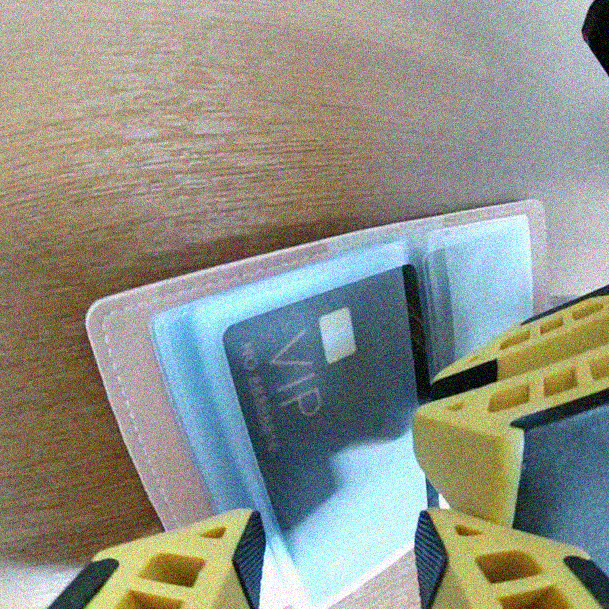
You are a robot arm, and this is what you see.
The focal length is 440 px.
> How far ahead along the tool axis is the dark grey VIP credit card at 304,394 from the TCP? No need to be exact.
2 cm
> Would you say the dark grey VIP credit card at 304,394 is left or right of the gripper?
left
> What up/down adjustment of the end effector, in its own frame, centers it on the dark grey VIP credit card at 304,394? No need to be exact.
up 2 cm
